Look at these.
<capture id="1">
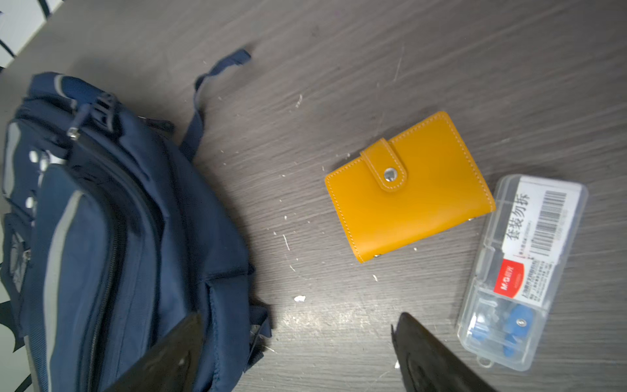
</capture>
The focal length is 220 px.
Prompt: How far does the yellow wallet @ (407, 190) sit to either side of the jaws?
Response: 3.3 inches right, roughly.

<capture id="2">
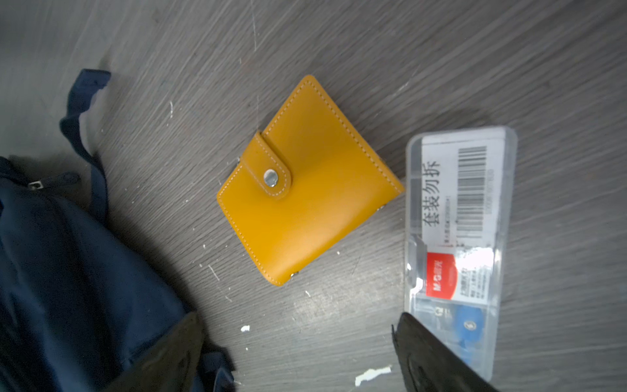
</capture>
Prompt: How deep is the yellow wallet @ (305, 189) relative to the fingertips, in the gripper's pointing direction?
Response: 2.2 inches from the fingertips.

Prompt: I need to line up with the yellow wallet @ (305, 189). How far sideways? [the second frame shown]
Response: 0.1 inches right, more or less.

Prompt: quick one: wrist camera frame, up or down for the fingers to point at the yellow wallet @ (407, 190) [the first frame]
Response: That's a move up.

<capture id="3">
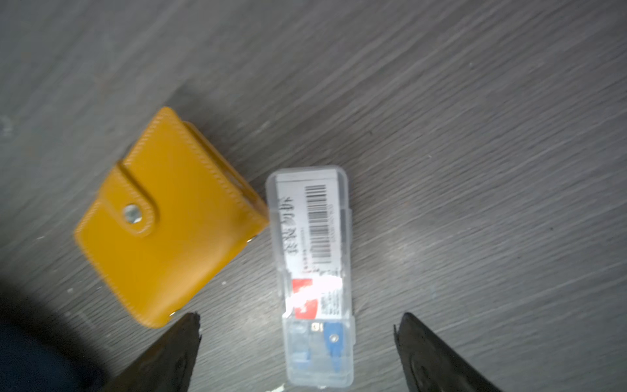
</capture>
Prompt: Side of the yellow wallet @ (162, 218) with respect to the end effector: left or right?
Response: Going by the photo, left.

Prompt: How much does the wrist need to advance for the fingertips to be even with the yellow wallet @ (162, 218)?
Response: Estimated 1.7 inches.

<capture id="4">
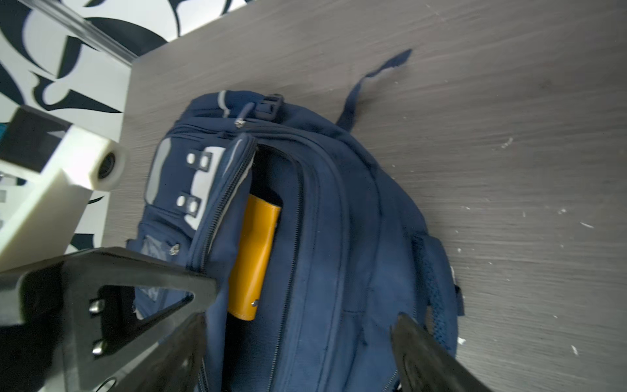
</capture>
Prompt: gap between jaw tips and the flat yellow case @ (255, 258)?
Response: It measures 4.2 inches.

